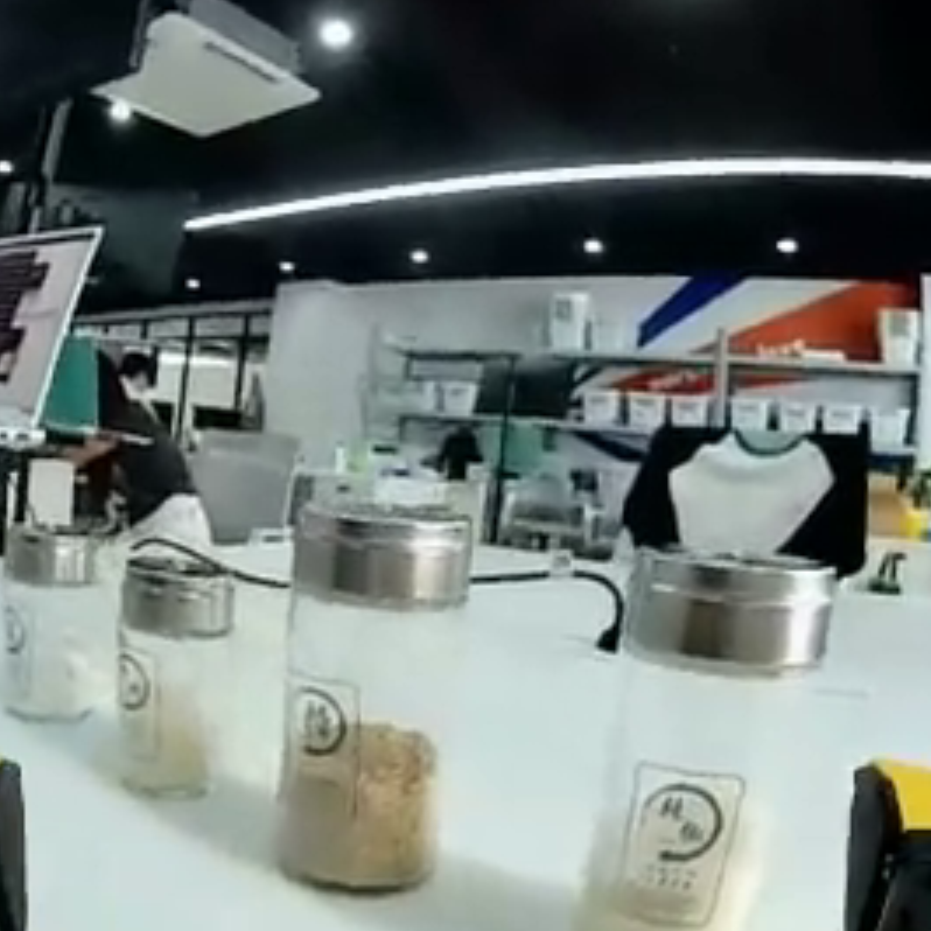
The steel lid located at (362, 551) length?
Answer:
Roughly 2.0 in.
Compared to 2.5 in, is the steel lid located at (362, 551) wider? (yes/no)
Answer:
No.
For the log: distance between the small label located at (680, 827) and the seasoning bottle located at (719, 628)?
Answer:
They're about 1.9 in apart.
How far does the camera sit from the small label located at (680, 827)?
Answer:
Around 5.8 in.
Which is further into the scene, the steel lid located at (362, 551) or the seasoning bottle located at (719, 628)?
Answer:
My answer is the steel lid.
